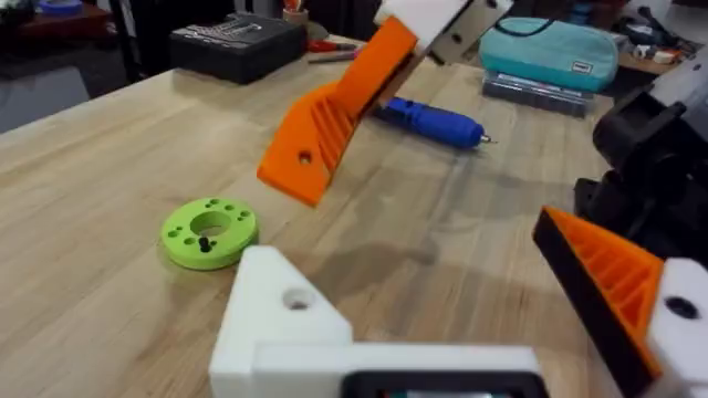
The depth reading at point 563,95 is 72.8 centimeters.
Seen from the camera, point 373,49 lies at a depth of 22.0 centimeters.
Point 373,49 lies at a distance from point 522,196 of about 36.5 centimeters.
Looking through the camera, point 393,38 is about 21.7 centimeters away.
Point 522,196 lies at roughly 51.2 centimeters from the camera.
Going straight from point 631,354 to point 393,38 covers 17.7 centimeters.
